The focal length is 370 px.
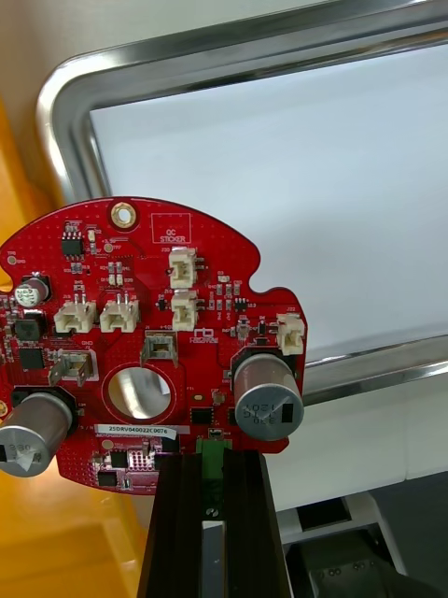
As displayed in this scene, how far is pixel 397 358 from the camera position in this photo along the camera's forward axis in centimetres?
29.1

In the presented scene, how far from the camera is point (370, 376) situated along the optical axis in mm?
281

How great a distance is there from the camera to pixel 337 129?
251 millimetres

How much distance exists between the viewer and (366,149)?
0.257 m

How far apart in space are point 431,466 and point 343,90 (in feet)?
1.132

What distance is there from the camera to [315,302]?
0.941ft

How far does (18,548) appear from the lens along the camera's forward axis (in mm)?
330

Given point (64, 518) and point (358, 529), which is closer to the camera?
point (64, 518)

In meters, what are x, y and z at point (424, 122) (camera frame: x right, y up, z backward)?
(0.147, 0.117, -0.255)

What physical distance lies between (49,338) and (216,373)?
0.049m

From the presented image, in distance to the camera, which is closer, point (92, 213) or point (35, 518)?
point (92, 213)

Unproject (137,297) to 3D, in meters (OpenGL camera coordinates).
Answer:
(-0.021, -0.002, -0.100)

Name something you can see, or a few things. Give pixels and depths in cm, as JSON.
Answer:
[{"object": "round red circuit board", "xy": [140, 337], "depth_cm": 10.3}, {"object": "metal tray", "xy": [280, 56], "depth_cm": 22.7}]

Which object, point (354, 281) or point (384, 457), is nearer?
point (354, 281)

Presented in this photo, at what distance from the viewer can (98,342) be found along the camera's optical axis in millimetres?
103

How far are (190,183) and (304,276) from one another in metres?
0.109

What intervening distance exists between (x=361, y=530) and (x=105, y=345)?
661 mm

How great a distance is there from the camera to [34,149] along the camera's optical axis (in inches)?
9.46
